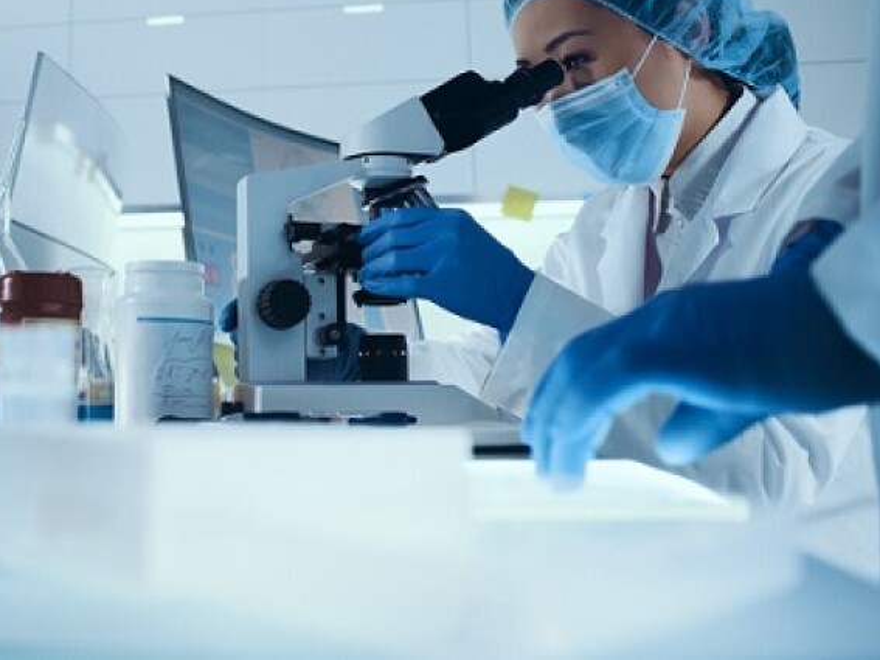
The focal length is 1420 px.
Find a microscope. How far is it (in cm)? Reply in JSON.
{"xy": [329, 258], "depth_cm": 118.2}
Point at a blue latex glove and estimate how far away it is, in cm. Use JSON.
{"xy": [703, 365], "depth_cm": 69.7}
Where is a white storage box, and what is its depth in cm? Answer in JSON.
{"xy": [236, 517], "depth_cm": 49.0}
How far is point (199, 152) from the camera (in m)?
1.534
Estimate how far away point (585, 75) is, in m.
1.604
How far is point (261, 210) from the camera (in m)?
1.166
